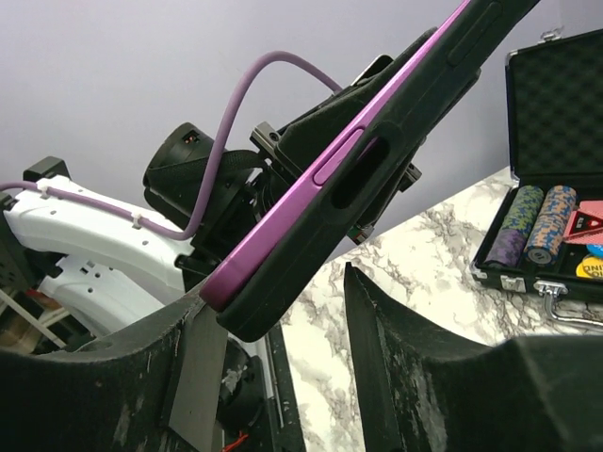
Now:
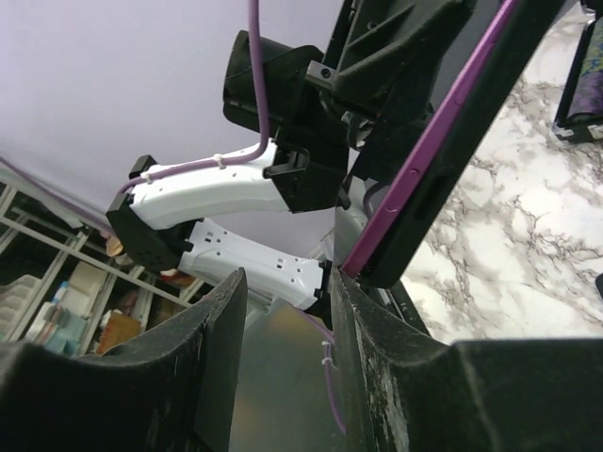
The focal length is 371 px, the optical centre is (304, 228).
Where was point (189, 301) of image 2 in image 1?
[49, 327]
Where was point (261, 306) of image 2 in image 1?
hidden
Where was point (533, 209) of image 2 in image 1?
hidden
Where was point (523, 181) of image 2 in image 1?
[434, 307]
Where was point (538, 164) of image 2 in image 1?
[451, 295]
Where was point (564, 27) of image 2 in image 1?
[493, 183]
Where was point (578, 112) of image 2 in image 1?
[494, 259]
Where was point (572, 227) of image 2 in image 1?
hidden
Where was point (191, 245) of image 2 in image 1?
[60, 270]
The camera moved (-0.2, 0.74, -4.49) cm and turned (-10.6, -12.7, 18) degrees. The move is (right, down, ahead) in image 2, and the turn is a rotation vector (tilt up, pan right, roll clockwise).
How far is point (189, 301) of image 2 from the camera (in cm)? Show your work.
Match in image 1: (49, 327)
Lens distortion: small
Corrected for the turn = (49, 327) rotated by (10.6, 12.7, -18) degrees = (188, 302)
Shift in x = 188 - 189 = -1 px, too small to triangulate
Depth by eye ≈ 269.2 cm
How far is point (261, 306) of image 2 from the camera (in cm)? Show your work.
Match in image 1: hidden, so can't triangulate
Depth by eye ≈ 90.9 cm
